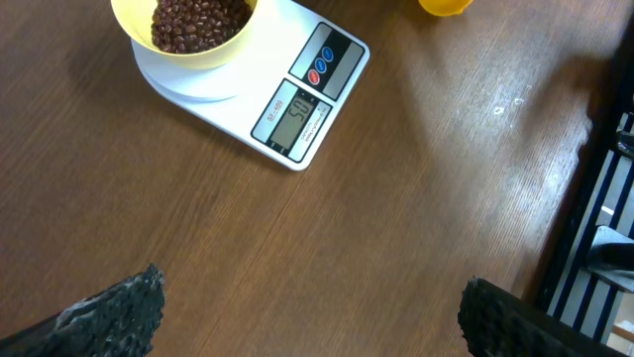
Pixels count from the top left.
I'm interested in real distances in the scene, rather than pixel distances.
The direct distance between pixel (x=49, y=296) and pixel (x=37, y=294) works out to 1.1 cm.
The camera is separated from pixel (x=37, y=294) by 28.9 cm.
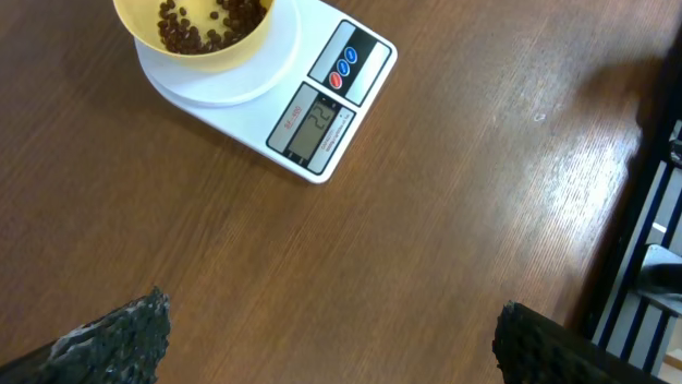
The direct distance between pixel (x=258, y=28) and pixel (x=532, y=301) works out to 32.1 cm.
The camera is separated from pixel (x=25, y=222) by 30.1 cm.
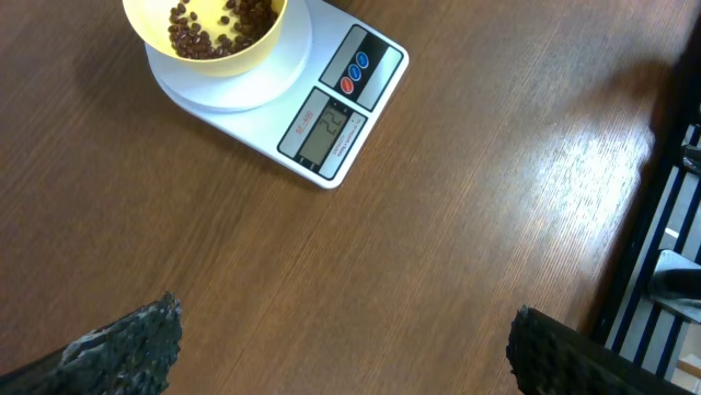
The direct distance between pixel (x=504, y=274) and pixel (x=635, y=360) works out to 12.7 cm.
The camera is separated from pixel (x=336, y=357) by 29.7 cm.
